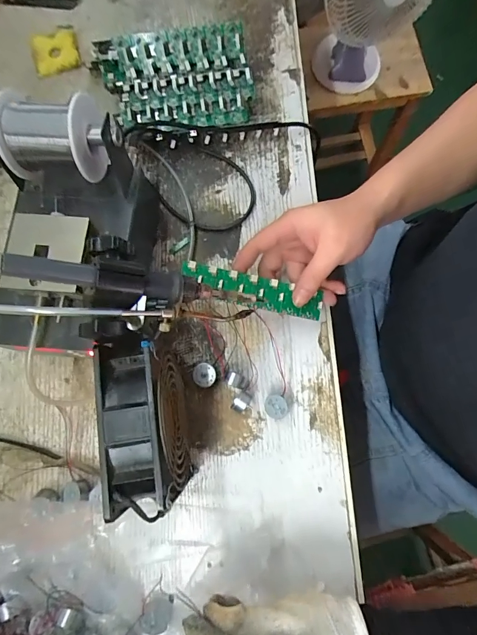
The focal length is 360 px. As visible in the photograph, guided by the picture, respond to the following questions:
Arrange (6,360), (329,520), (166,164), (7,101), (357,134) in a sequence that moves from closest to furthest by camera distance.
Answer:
(7,101) < (329,520) < (6,360) < (166,164) < (357,134)

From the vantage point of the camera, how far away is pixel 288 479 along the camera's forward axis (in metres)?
0.340

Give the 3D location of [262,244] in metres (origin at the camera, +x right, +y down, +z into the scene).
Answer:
(0.024, -0.068, 0.338)

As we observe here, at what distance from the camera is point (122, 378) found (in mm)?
267

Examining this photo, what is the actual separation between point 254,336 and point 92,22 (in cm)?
46.0

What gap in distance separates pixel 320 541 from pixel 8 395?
1.120 ft

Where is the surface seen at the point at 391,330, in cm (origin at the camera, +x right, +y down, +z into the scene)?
(20.5, 1.9, 47.1)

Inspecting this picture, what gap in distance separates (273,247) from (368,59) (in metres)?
0.699

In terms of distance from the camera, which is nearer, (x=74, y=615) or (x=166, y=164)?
(x=74, y=615)

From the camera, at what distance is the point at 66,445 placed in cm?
35.5

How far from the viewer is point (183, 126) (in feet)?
1.306

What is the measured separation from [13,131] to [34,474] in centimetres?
30.9

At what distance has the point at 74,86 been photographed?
45.8 centimetres

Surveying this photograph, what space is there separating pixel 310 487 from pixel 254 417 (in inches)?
3.31

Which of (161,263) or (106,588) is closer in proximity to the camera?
(106,588)

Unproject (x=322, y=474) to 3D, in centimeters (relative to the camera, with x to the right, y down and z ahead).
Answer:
(8.2, 15.3, 33.9)

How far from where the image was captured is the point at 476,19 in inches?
46.76

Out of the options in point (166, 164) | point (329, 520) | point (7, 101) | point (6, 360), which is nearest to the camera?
point (7, 101)

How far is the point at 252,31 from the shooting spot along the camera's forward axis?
0.456 metres

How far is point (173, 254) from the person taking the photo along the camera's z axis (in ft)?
1.311

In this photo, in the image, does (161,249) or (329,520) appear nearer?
(329,520)

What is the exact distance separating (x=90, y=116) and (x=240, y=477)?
0.347 metres

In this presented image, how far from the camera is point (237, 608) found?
252 millimetres
